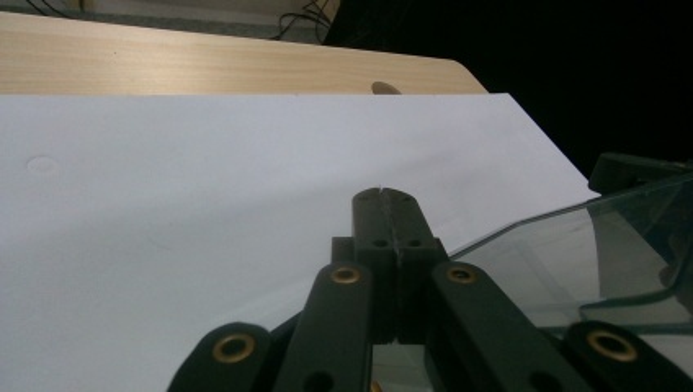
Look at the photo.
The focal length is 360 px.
What is the distance between the spot at (237, 265) and the spot at (201, 62), measured point to point?
(A) 20 cm
(B) 9 cm
(A) 20 cm

Please report the distance between the lens and the spot at (479, 152).
(A) 21 cm
(B) 12 cm
(C) 40 cm
(D) 74 cm
(C) 40 cm

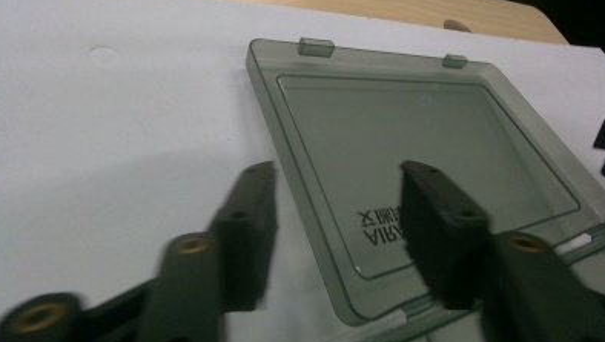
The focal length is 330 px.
What is the distance between the spot at (260, 95) and the spot at (435, 203), measured point to point?
(A) 3 cm
(B) 11 cm
(C) 6 cm
(D) 22 cm
(B) 11 cm

Please report the distance between the lens and the spot at (344, 144).
(A) 18 cm
(B) 30 cm
(A) 18 cm

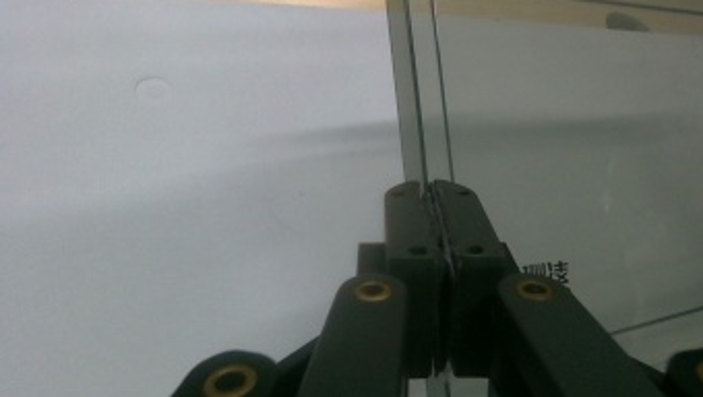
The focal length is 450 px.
What is the distance between the spot at (112, 377) and the spot at (29, 40), measured point to point?
(A) 2 cm
(B) 6 cm
(C) 3 cm
(D) 12 cm
(D) 12 cm

Please report the distance between the lens and the spot at (112, 377).
(A) 3 cm
(B) 12 cm
(C) 6 cm
(B) 12 cm

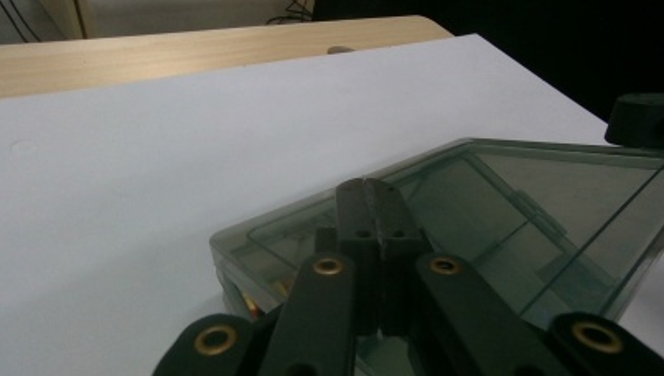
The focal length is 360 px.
What is the distance between the spot at (78, 263) and the spot at (654, 332), measured point to point?
(A) 37 cm
(B) 22 cm
(A) 37 cm

Please report the distance between the lens and the spot at (523, 12).
(A) 133 cm
(B) 82 cm
(B) 82 cm

